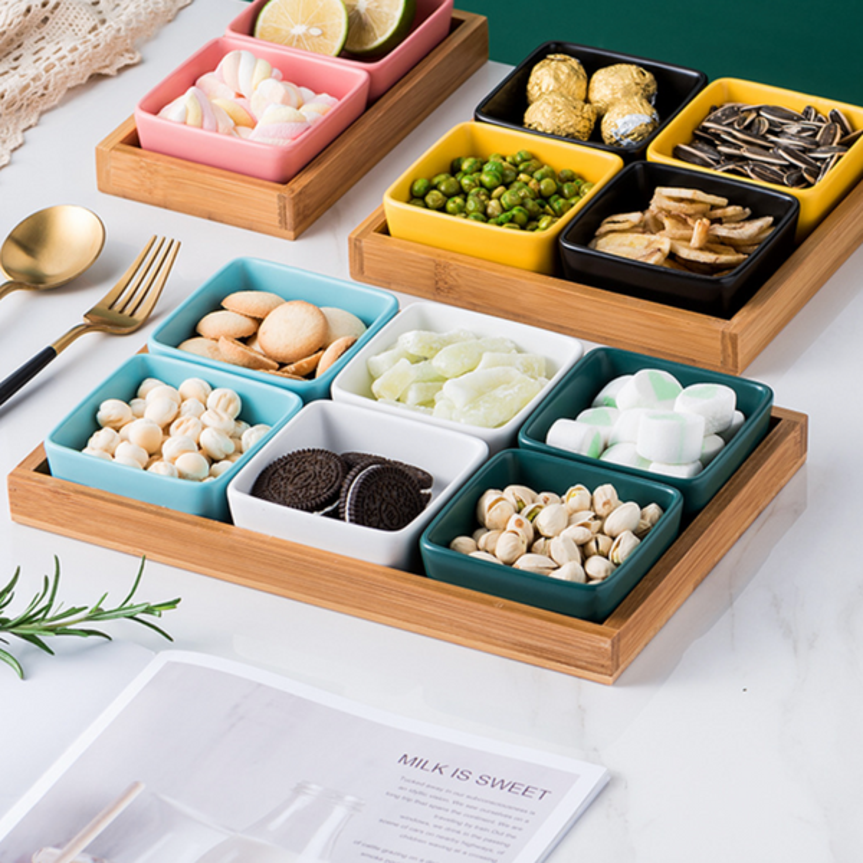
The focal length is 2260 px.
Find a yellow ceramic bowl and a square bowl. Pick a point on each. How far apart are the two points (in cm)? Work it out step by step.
Yellow ceramic bowl: at (479, 232), depth: about 118.5 cm
Square bowl: at (538, 583), depth: about 98.1 cm
Difference across the image: about 17.2 cm
Depth difference = 118.5 - 98.1 = 20.4 cm
Straight-line distance = sqrt(difference across the image^2 + depth difference^2) = sqrt(17.2^2 + 20.4^2) = 26.7 cm
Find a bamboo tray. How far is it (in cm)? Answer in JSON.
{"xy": [318, 171], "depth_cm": 126.5}
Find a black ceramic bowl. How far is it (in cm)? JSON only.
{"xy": [663, 278], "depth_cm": 114.5}
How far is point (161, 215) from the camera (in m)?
1.29
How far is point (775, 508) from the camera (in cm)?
107.1
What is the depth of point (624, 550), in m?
0.99
